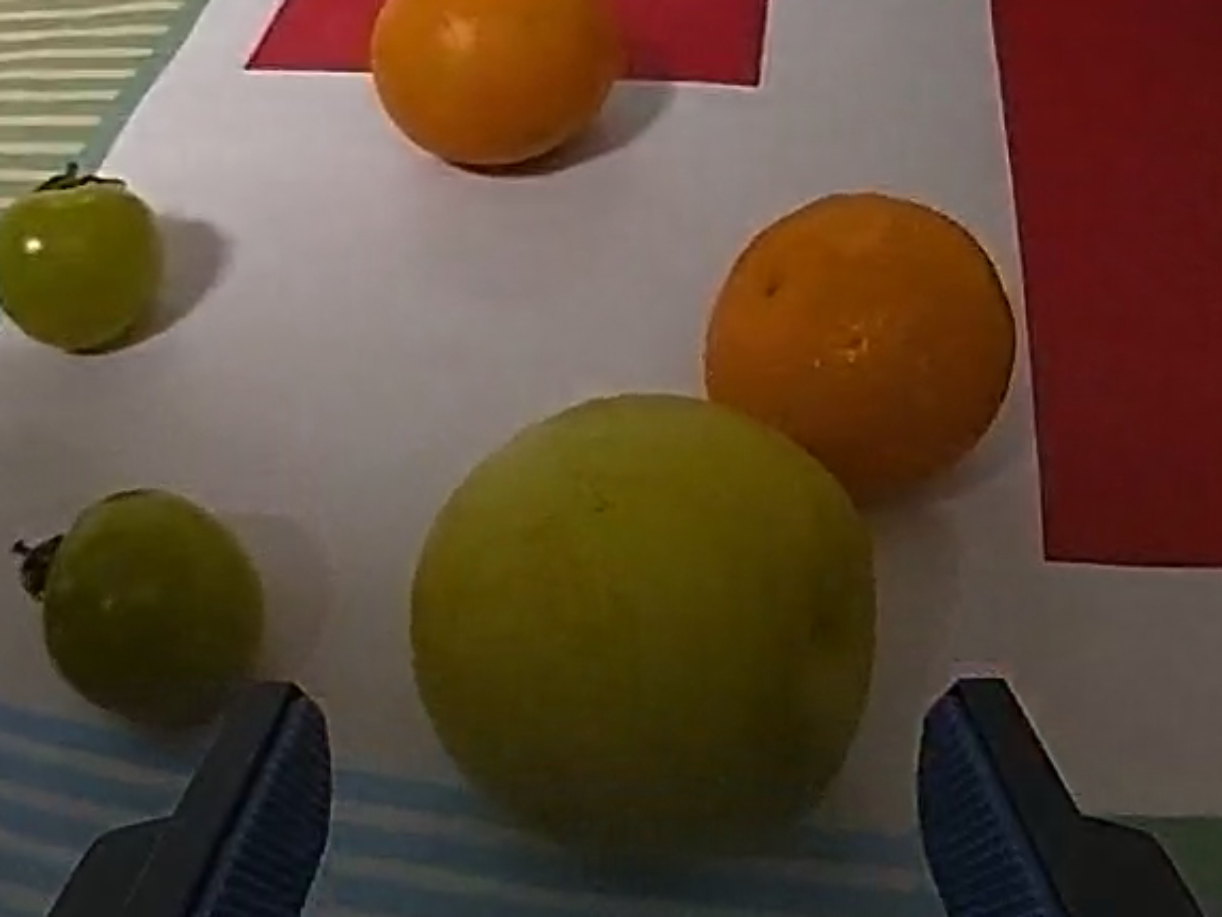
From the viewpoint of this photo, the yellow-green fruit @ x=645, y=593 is 11.7 centimeters away.
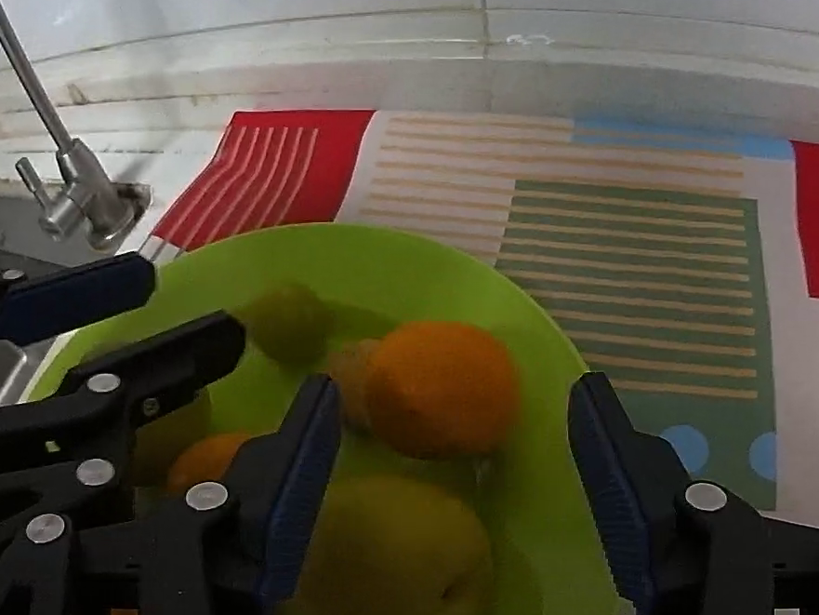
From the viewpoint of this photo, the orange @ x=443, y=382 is 14.3 centimeters away.
